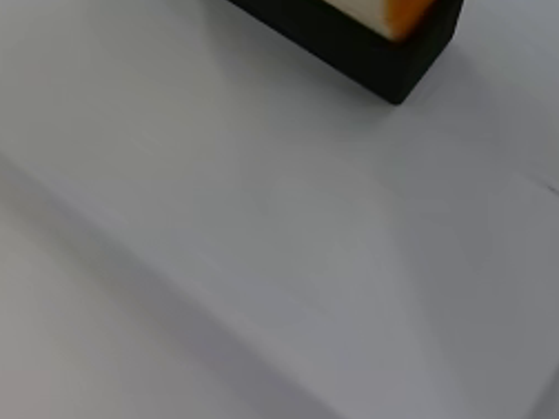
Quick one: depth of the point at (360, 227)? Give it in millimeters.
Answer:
~206 millimeters
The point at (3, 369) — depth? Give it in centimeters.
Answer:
~18.9 centimeters
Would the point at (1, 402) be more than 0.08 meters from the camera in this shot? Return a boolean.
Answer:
true
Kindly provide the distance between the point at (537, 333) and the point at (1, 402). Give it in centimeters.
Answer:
~15.0 centimeters
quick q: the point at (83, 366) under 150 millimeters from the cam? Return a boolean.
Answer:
false
